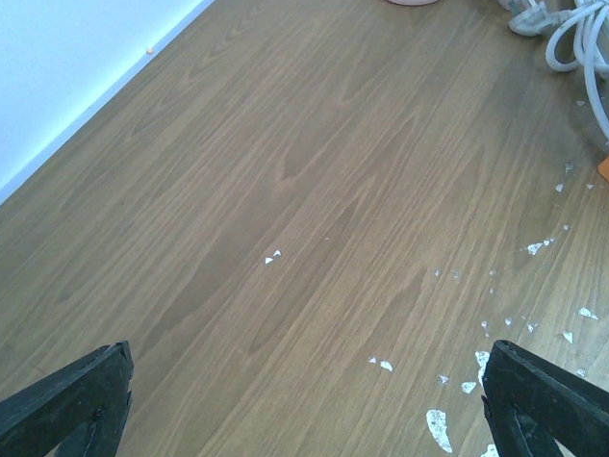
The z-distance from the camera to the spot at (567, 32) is 40.6 centimeters.
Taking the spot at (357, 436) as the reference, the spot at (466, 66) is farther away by 14.1 centimeters.
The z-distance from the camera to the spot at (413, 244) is 31.5 centimeters.
